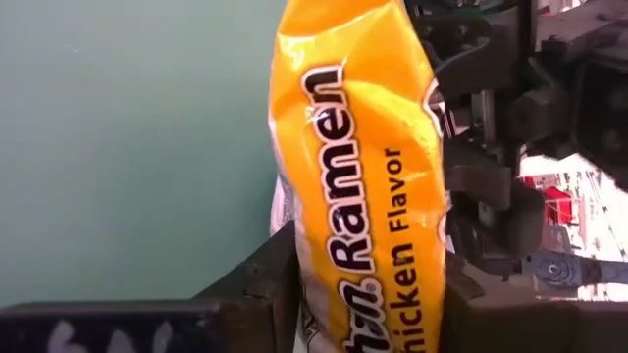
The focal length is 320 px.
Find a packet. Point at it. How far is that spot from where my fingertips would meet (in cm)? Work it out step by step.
Where the fingertips would meet: pixel (346, 235), depth: about 11.0 cm
Packet: pixel (358, 176), depth: about 6.2 cm
Ahead = object depth - fingertip depth = 6.2 - 11.0 = -4.8 cm
Right of the fingertips: about -0.2 cm
Down from the fingertips: about -2.0 cm
Total distance = sqrt(ahead^2 + right^2 + down^2) = sqrt((-4.8)^2 + (-0.2)^2 + (-2.0)^2) = 5.2 cm
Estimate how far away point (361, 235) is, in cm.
6.4
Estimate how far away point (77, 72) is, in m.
0.083
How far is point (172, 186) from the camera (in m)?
0.101
